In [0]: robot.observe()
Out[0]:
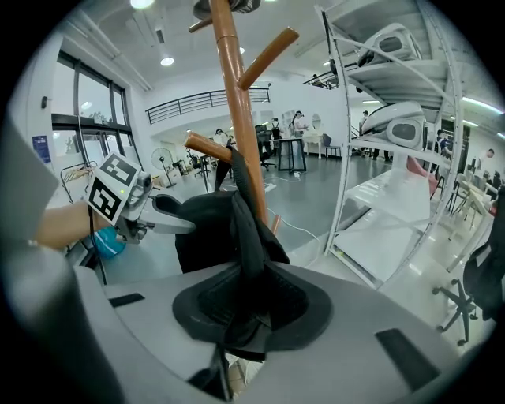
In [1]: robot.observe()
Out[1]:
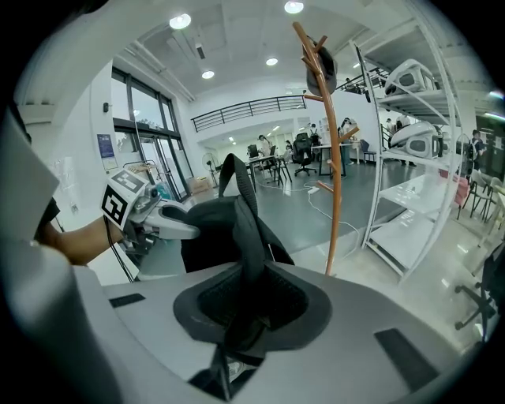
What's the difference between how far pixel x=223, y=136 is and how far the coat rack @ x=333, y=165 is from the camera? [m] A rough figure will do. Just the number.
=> 5.1
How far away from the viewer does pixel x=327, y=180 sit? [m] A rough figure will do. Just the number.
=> 2.5
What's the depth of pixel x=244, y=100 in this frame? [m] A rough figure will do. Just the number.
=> 4.8
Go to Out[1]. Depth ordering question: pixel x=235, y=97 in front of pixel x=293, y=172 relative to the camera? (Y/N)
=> N
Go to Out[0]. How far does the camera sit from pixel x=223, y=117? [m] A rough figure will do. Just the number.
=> 4.7
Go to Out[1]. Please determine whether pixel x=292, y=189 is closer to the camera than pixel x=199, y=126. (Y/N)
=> Y
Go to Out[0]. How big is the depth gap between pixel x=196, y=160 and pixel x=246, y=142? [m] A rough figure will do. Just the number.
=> 4.5
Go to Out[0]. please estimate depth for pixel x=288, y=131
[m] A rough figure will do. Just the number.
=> 4.4
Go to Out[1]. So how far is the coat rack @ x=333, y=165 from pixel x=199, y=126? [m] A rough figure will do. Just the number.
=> 6.9
